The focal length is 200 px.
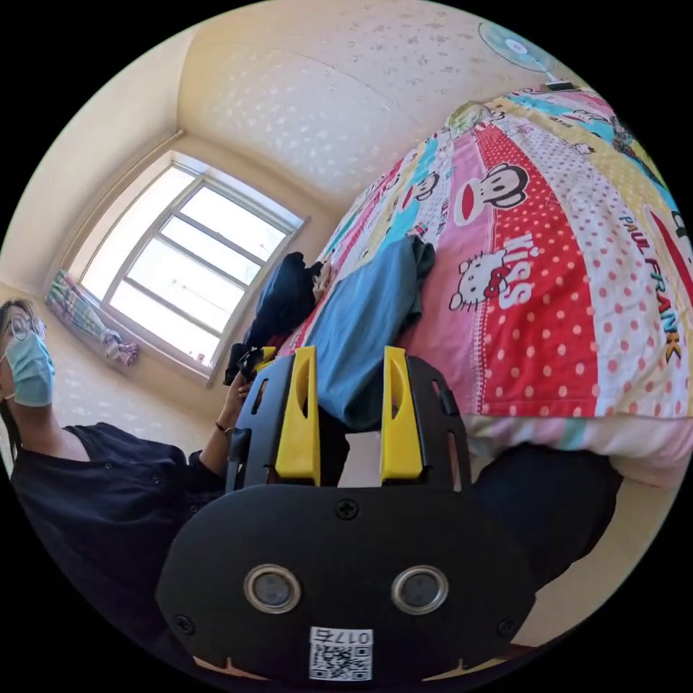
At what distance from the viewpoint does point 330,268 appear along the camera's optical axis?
907 mm

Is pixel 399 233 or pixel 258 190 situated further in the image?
pixel 258 190

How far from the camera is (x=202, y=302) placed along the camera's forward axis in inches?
62.21

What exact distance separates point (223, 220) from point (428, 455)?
245.9 cm

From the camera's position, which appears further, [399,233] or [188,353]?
[188,353]

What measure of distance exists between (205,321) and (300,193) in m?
1.64

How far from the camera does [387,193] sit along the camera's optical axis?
0.82m

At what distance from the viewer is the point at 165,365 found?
1282 mm

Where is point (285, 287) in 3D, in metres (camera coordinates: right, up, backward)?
(-0.236, 0.258, -0.753)

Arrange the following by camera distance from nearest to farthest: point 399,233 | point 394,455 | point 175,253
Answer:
point 394,455
point 399,233
point 175,253

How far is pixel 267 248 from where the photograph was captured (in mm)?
1867

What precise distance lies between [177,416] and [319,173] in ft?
7.90

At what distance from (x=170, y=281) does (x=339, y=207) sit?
72.72 inches

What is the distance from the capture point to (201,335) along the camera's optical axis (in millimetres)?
1577

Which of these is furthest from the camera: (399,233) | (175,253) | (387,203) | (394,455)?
(175,253)

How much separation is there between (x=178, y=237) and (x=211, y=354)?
125.7cm

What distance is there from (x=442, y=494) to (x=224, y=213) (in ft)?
8.29

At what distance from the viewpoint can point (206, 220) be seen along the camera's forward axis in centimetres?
151.8

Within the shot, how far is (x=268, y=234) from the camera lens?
6.101ft

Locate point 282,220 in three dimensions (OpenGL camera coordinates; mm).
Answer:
(-674, 1419, -1837)

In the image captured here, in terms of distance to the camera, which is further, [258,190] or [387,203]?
[258,190]

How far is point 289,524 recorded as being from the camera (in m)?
0.04

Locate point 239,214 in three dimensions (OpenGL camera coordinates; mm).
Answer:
(-1131, 1479, -1678)
